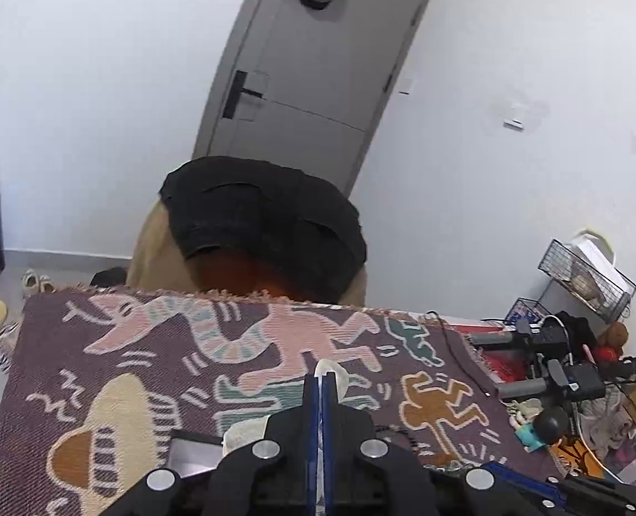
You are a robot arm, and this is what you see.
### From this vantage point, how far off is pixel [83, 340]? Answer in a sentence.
It's roughly 13.9 inches from the lens.

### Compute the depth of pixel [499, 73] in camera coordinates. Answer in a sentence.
The depth is 43.3 inches.

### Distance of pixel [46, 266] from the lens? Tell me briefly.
About 56.3 inches from the camera.

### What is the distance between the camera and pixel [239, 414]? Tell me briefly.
Approximately 14.0 inches.

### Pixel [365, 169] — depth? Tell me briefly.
Close to 73.6 inches.

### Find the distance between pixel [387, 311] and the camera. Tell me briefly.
27.2 inches from the camera.

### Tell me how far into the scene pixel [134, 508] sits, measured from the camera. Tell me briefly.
Looks like 2.0 inches.

